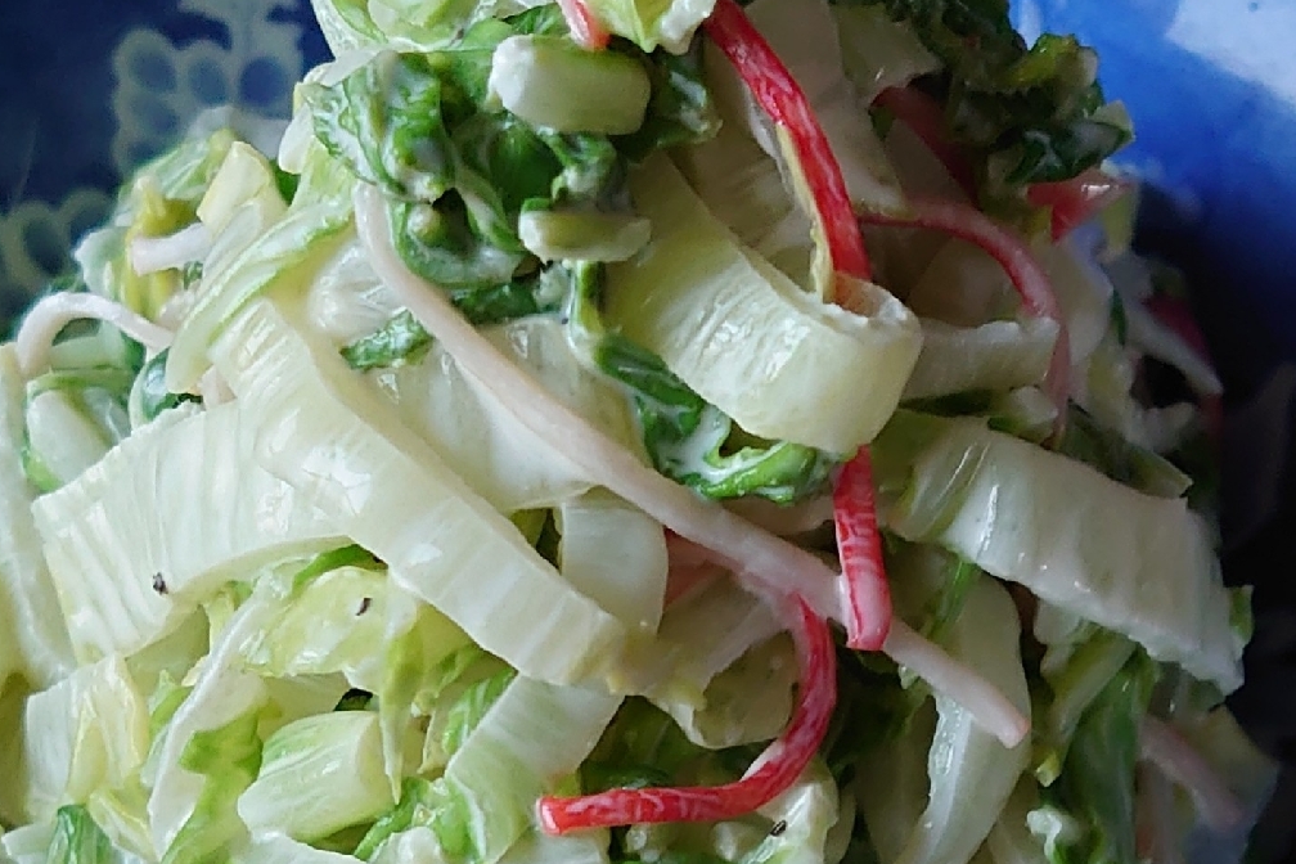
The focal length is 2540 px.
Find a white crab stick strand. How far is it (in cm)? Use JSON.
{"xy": [656, 489], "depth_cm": 19.4}
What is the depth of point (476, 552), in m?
0.193
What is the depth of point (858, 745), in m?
0.211
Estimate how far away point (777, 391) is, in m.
0.186
